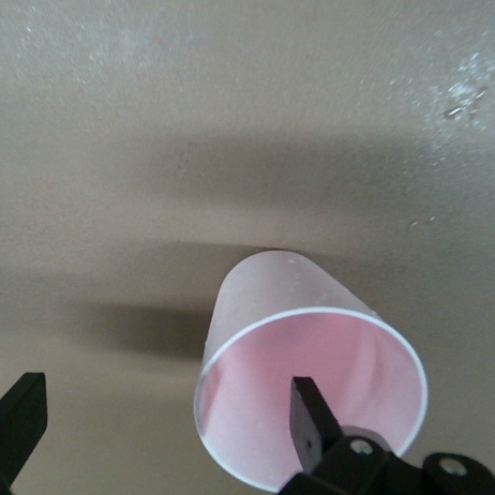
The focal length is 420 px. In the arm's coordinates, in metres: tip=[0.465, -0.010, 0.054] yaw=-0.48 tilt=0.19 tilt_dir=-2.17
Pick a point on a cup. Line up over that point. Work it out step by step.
Cup: pixel (361, 361)
Spot straight below the gripper: (178, 327)
Offset right in the image: about 0.081 m
Offset up in the image: about 0.006 m, after correcting for the viewing angle (in raw pixels, the point is below the landing spot)
Image right, in the arm's axes = (cos(yaw), sin(yaw)) = (cos(-0.48), sin(-0.48)) = (0.887, -0.462)
Image up, in the arm's axes = (-sin(yaw), cos(yaw)) = (0.462, 0.887)
Move = offset right * image right + offset up * image up = 0.081 * (0.887, -0.462) + 0.006 * (0.462, 0.887) = (0.075, -0.032) m
Goal = tip + move = (0.465, -0.010) + (0.075, -0.032) = (0.540, -0.042) m
Distance to move = sqrt(0.075^2 + (-0.032)^2) = 0.082 m
Already lined up (within 0.02 m)? 0.082 >= 0.02, so no
